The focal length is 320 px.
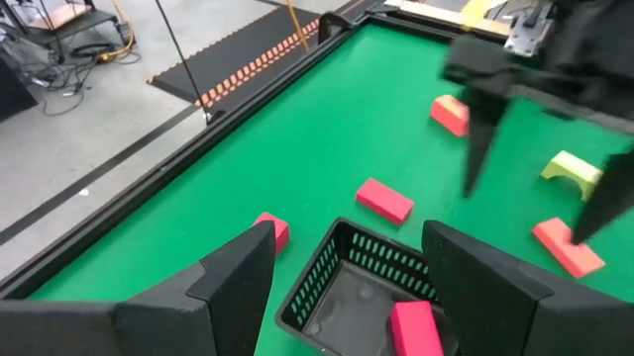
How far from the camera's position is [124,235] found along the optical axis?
0.367 metres

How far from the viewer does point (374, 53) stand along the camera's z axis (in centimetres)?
63.5

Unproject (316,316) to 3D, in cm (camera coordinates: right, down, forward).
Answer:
(-0.3, 13.1, 30.8)

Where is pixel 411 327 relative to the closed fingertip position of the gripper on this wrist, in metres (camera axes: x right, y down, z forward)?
(0.070, 0.109, 0.168)

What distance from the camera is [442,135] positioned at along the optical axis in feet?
1.562

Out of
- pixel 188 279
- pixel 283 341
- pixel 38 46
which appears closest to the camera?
pixel 188 279

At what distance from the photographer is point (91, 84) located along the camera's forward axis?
2.261 m

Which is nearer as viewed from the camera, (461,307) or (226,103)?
(461,307)

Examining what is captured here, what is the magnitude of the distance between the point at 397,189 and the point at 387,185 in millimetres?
14

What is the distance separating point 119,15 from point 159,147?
169.7 centimetres

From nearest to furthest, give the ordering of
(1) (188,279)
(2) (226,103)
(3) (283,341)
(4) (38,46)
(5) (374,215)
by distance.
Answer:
1. (1) (188,279)
2. (3) (283,341)
3. (5) (374,215)
4. (2) (226,103)
5. (4) (38,46)

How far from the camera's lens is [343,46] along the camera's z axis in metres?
0.656

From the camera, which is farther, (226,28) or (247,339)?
(226,28)

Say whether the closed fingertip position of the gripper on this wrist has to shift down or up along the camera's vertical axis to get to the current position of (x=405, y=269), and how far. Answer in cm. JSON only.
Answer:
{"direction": "down", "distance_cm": 6.4}

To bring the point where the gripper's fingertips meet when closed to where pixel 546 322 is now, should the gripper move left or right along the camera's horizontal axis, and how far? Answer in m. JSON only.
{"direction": "right", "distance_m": 0.029}

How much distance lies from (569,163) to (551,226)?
0.318 feet

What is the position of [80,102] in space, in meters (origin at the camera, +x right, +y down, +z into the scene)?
(-1.602, -0.530, 2.130)

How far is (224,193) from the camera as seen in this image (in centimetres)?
40.8

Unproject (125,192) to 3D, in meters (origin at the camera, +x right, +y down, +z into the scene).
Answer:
(-0.232, 0.013, 0.381)

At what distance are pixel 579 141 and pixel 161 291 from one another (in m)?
0.583

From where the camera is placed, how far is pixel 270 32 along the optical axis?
105.14 inches

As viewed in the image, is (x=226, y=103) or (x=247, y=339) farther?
(x=226, y=103)

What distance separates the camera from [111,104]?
2.108 metres

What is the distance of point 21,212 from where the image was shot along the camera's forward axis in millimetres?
1541

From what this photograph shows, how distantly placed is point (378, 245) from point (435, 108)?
282mm

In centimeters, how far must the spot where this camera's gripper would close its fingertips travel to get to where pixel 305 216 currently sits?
27.8

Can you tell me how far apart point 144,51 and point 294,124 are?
8.726ft
